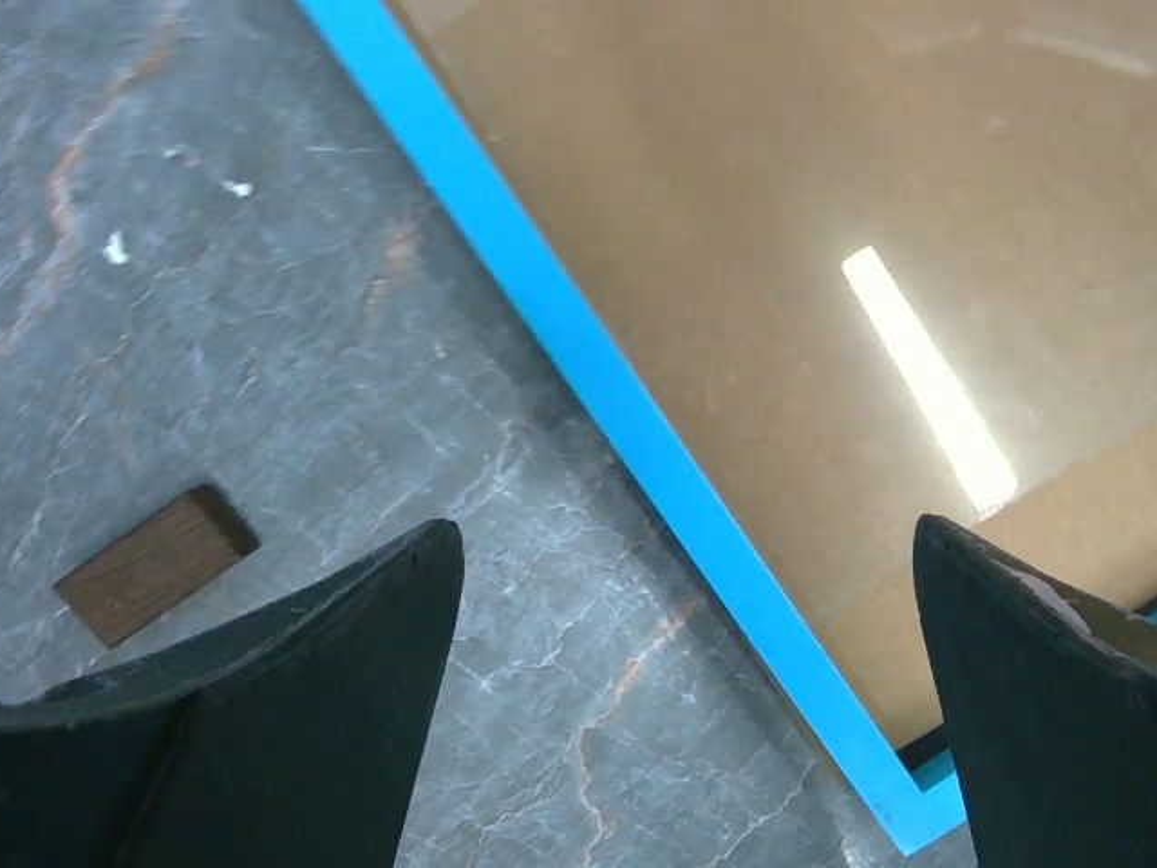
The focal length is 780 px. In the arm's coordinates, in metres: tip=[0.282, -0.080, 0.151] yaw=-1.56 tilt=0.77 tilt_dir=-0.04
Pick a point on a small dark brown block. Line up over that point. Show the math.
Small dark brown block: pixel (194, 537)
Going straight down, the gripper lands at: (671, 451)
Gap right in the image ~ -0.166 m
Gap up in the image ~ -0.029 m
Image right, in the arm's axes = (cos(yaw), sin(yaw)) = (cos(-1.56), sin(-1.56)) = (0.011, -1.000)
Image up, in the arm's axes = (-sin(yaw), cos(yaw)) = (1.000, 0.011)
Move = gap right * image right + gap up * image up = -0.166 * (0.011, -1.000) + (-0.029) * (1.000, 0.011) = (-0.031, 0.166) m
New position = tip + move = (0.282, -0.080) + (-0.031, 0.166) = (0.251, 0.086) m
Length of the move = sqrt((-0.031)**2 + 0.166**2) = 0.169 m
Lined up before the move (within 0.02 m)? 0.169 >= 0.02, so no
